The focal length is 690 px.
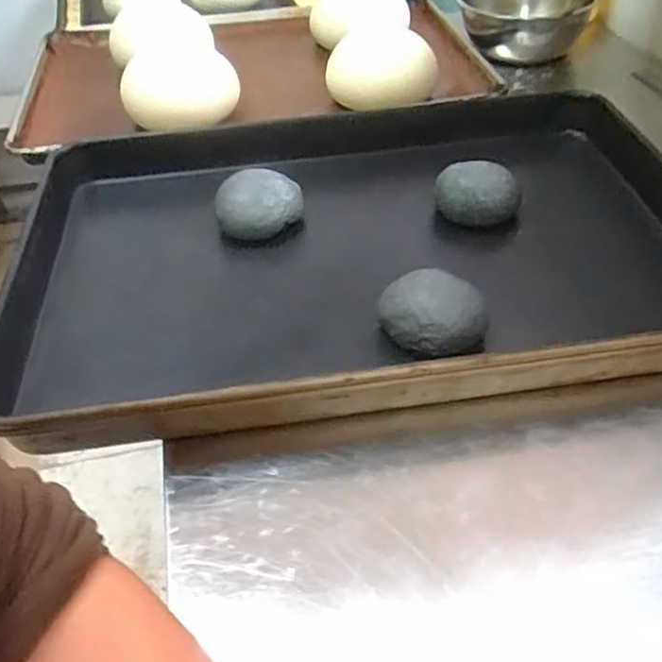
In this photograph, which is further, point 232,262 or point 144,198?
point 144,198

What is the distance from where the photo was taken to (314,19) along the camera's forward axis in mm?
1020

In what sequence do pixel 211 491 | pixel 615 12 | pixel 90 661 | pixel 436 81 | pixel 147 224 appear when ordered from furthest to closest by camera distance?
1. pixel 615 12
2. pixel 436 81
3. pixel 147 224
4. pixel 211 491
5. pixel 90 661

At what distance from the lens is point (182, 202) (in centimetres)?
74.6

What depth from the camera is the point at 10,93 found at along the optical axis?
2091 millimetres

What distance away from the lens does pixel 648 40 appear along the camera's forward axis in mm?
1006

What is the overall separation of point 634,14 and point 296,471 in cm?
89.2

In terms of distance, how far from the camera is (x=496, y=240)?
657 mm

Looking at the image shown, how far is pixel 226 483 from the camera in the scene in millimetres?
472

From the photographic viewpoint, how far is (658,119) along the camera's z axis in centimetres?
81.7

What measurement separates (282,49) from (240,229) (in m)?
0.53

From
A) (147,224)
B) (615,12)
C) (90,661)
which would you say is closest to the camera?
(90,661)

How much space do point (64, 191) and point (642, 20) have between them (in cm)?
83.7

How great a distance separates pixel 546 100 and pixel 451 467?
0.48m

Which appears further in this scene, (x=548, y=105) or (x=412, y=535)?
(x=548, y=105)

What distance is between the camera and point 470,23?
0.96 m

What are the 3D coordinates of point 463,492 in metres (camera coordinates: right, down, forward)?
(0.090, 0.109, 0.459)

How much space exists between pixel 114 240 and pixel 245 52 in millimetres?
492

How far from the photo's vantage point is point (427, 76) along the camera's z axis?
90.1cm

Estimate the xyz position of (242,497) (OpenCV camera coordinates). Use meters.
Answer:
(-0.059, 0.112, 0.462)

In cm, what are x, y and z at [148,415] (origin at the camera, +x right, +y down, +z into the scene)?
(-12.3, 5.7, 46.7)

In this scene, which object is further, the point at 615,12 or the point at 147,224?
the point at 615,12

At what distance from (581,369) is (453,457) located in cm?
11.5
